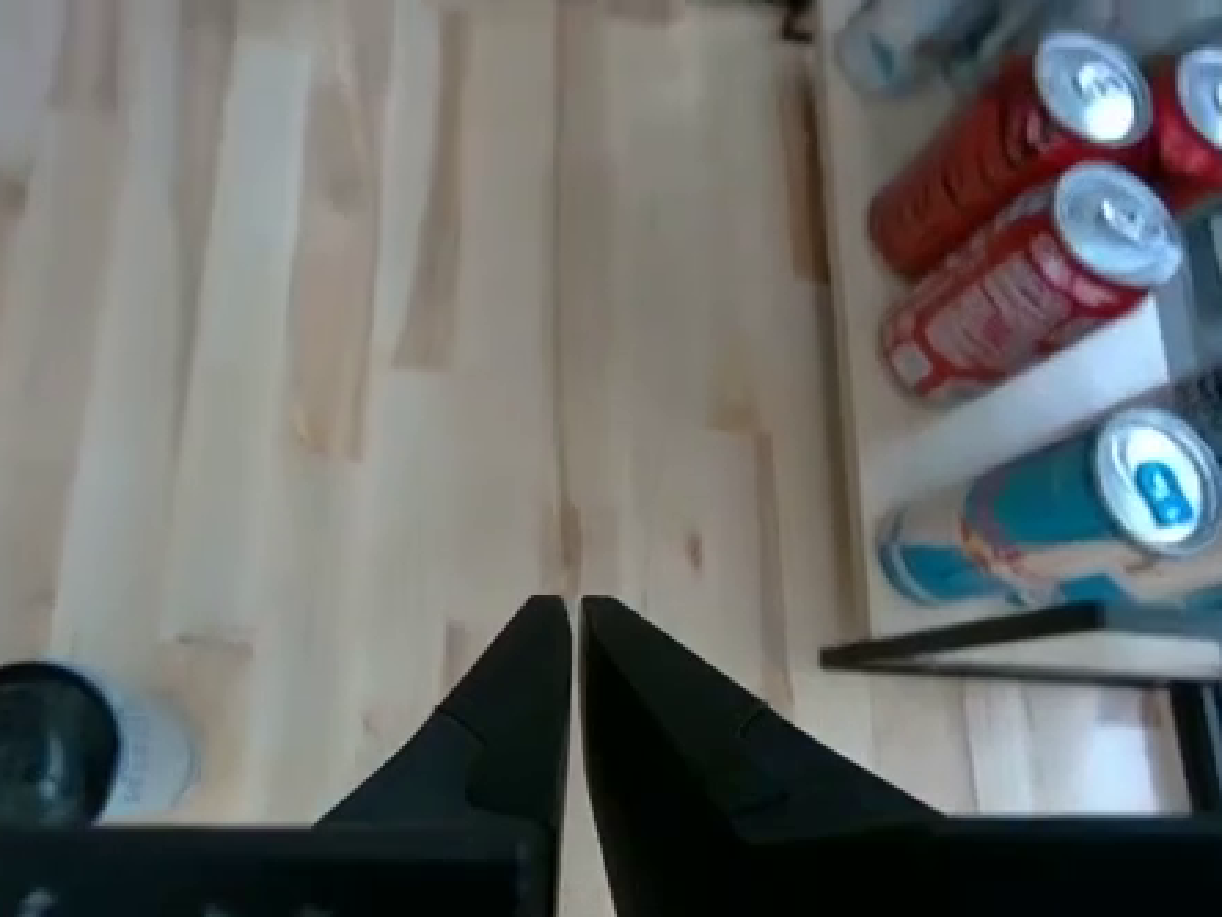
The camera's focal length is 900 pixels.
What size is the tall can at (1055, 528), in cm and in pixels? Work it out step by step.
Actual span ~ 13.2 cm
Edge pixels: (905, 594), (1215, 458)
Span in the image = sqrt((1215 - 905)**2 + (594 - 458)**2) = 339 px
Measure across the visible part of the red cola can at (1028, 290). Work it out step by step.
Actual span ~ 6.0 cm
Edge pixels: (990, 224), (1061, 345)
Span in the image = sqrt((1061 - 990)**2 + (345 - 224)**2) = 140 px
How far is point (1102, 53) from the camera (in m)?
0.380
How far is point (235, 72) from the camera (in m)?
0.494
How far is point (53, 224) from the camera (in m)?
0.450
